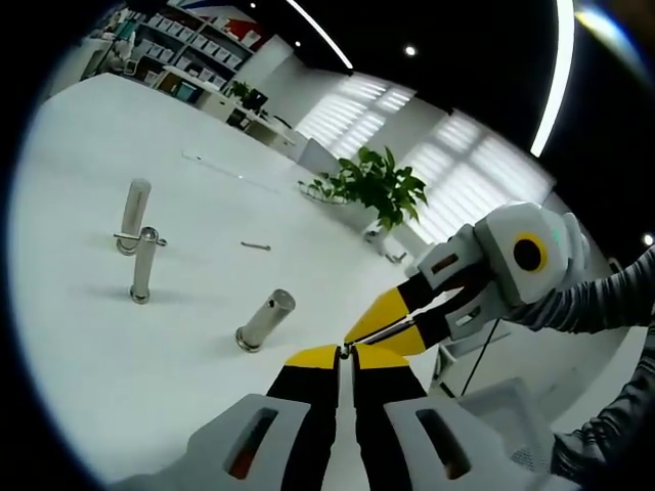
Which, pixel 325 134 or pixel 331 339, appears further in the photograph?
pixel 325 134

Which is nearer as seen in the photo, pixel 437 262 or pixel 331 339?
pixel 437 262

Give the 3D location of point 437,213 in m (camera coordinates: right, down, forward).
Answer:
(1.122, -0.441, 2.378)

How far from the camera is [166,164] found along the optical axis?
246 mm

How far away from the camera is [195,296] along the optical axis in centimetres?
15.9

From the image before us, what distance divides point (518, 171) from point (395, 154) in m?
1.700

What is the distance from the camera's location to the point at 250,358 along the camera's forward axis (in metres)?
0.155

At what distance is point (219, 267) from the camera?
0.208 meters

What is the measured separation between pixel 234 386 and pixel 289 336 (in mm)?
90

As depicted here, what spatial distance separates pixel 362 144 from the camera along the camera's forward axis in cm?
304.0

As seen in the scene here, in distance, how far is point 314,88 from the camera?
3.860 metres

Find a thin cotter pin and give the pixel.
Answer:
[345,351]

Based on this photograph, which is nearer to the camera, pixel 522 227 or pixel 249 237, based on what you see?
pixel 522 227

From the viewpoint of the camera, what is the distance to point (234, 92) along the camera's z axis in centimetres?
216.1

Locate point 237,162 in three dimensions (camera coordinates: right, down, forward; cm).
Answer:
(-28.4, -24.0, 50.7)

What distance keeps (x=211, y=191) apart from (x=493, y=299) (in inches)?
15.68

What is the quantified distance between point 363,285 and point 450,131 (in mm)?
2933

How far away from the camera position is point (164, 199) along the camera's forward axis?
20.0 centimetres
